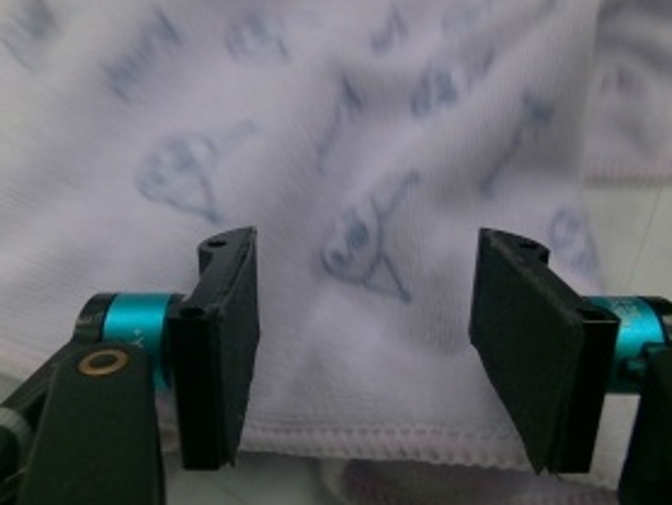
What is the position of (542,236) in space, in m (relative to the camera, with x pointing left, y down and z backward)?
(-0.057, -0.004, -0.149)

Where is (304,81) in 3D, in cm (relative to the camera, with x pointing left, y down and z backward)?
(1.0, -5.4, -16.5)

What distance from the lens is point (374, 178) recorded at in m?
0.15

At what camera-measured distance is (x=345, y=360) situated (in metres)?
0.11

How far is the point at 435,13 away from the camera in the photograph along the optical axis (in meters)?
0.19

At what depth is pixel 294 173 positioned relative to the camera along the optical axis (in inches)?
5.72

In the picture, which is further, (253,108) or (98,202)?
(253,108)

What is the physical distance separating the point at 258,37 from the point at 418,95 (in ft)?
0.19

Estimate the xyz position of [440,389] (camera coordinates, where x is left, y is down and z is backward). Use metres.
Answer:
(-0.021, 0.028, -0.109)

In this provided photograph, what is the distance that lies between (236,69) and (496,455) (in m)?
0.14

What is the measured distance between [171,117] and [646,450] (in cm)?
14.4

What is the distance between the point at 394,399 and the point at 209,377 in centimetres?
4.5

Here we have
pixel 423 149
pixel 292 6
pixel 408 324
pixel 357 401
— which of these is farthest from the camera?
pixel 292 6

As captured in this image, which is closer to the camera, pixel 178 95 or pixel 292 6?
pixel 178 95

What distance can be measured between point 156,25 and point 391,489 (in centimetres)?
15.3

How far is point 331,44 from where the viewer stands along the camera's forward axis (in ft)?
0.57

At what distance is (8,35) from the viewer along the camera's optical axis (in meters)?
0.17

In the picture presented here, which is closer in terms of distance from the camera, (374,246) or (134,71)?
(374,246)

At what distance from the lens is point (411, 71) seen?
17.5cm

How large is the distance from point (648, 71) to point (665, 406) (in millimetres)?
171

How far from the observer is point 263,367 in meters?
0.11

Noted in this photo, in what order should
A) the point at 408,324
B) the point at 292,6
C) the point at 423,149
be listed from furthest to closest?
the point at 292,6 > the point at 423,149 > the point at 408,324

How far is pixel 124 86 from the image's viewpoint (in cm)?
16.0
